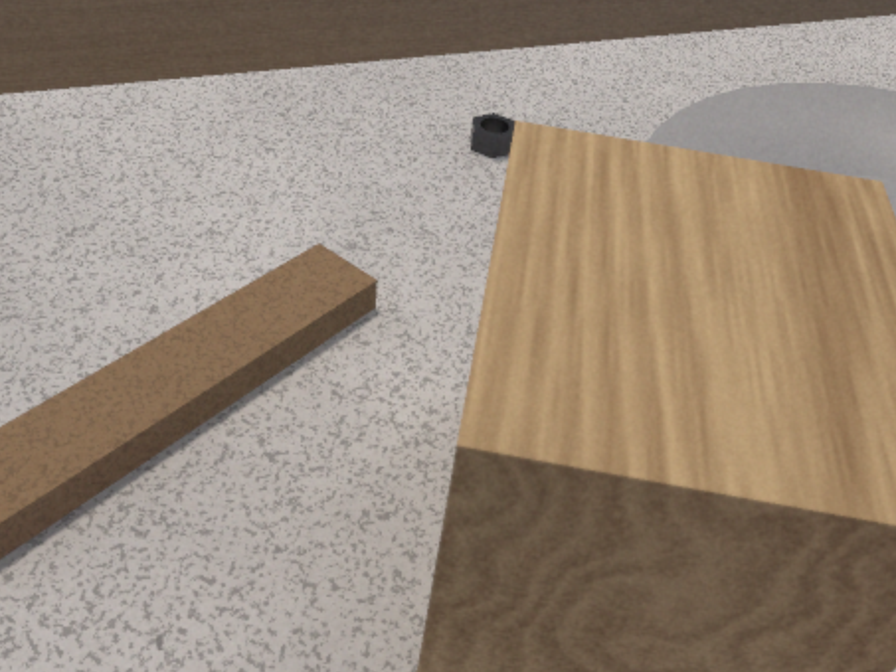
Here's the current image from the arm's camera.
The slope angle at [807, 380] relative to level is 0°.
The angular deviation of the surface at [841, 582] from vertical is 0°.
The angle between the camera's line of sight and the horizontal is 42°.
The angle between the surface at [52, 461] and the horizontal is 0°.
